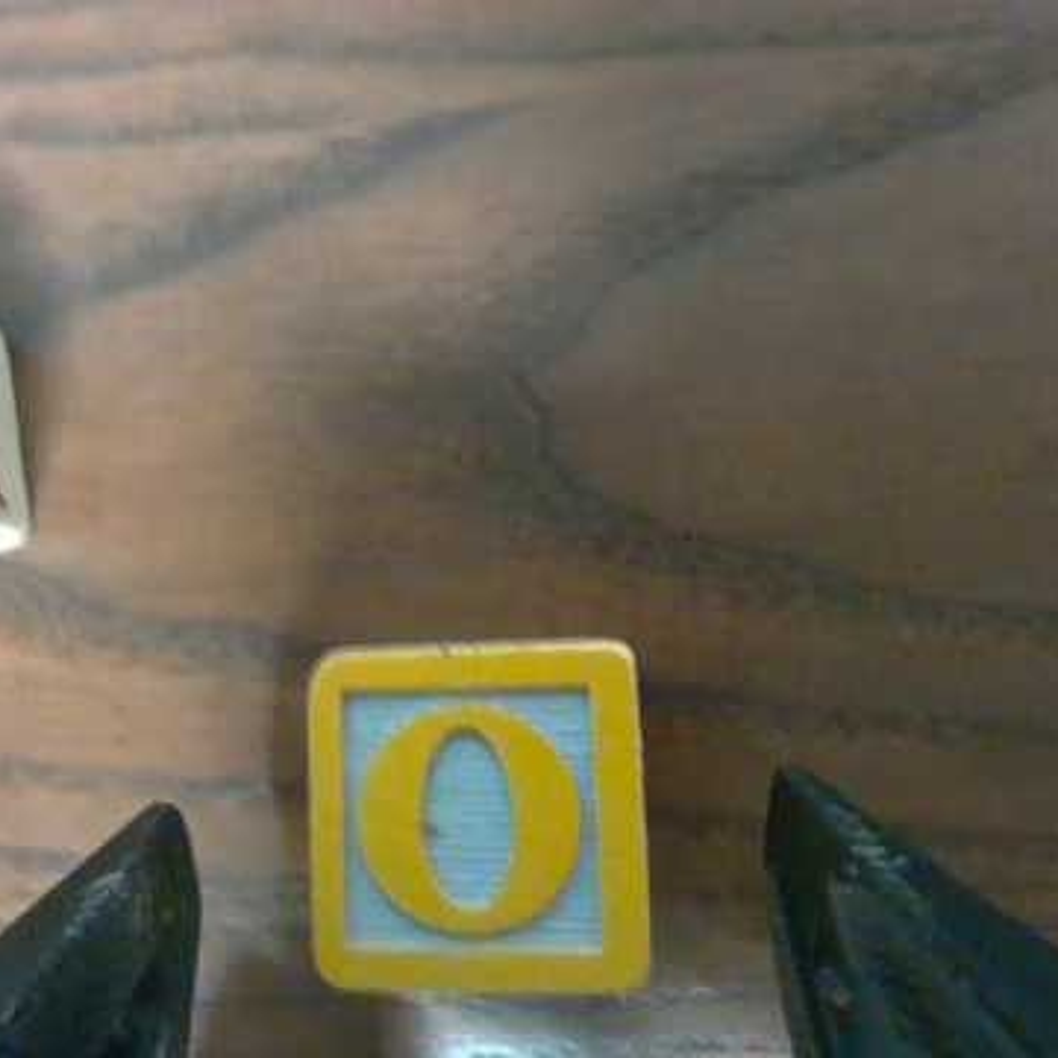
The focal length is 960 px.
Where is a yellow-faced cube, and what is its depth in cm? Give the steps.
Location: (477, 753)
Opposite edges: (475, 646), (482, 990)
Apparent size = sqrt((482 - 475)^2 + (990 - 646)^2) = 344 px
True size: about 2.9 cm
Depth = focal length * true size / apparent size = 960 * 2.9 / 344 = 8.1 cm
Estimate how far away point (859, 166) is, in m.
0.12
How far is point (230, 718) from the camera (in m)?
0.12
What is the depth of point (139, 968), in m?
0.08
